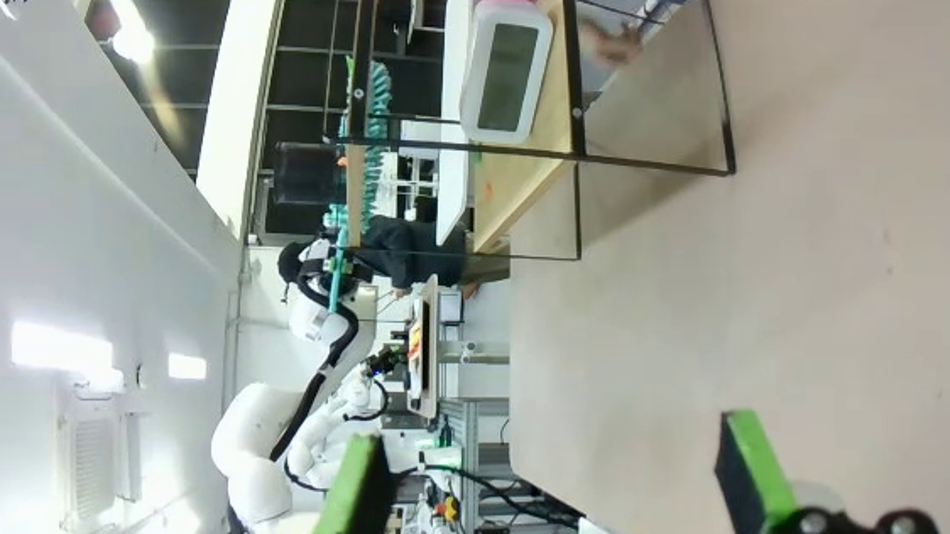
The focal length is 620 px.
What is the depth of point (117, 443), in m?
2.967
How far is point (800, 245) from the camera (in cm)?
43.2
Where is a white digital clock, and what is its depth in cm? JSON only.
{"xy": [513, 29], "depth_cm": 55.4}
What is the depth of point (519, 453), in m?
1.122
